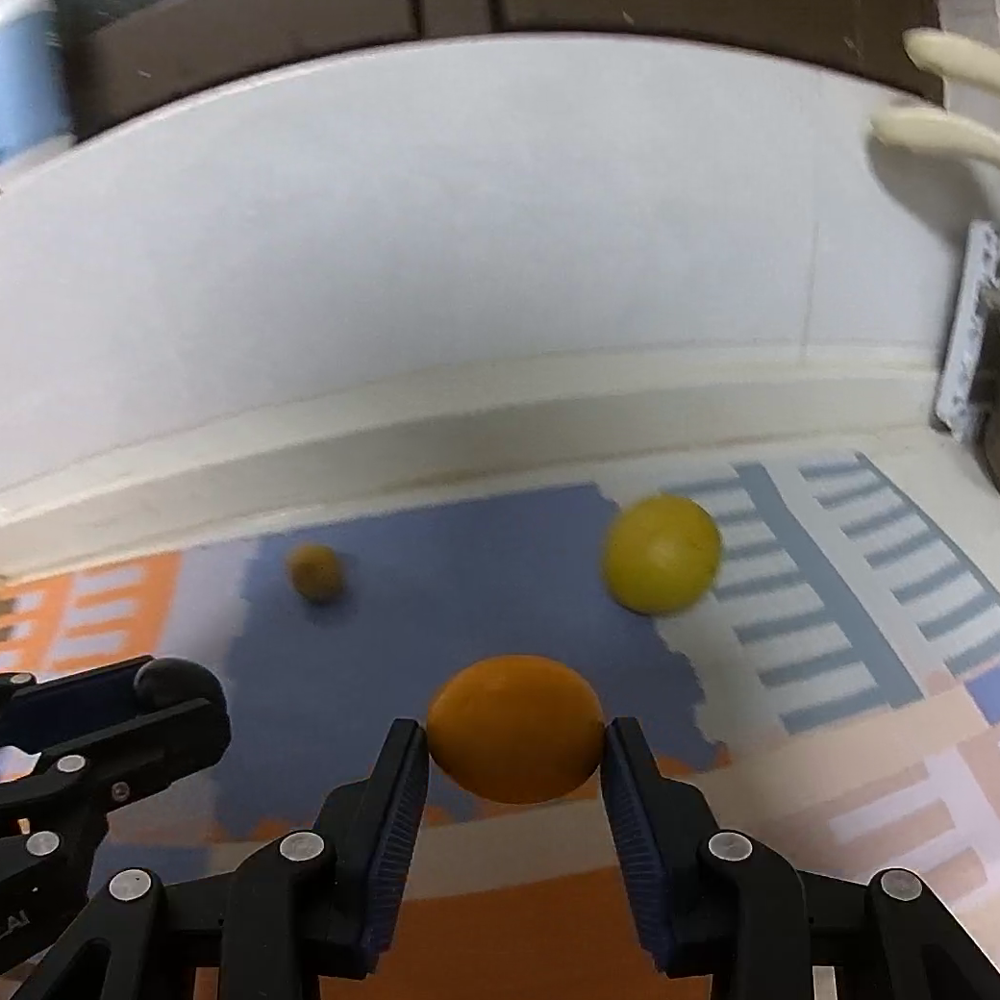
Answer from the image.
Scanning the photo from top to bottom, do you reach the lemon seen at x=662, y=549 after the orange seen at x=512, y=727?

no

Which half of the photo should I crop off to keep the lemon, right or left?

left

Does a band rising from the image's bottom edge touch the lemon before it touches the orange seen at x=512, y=727?

no

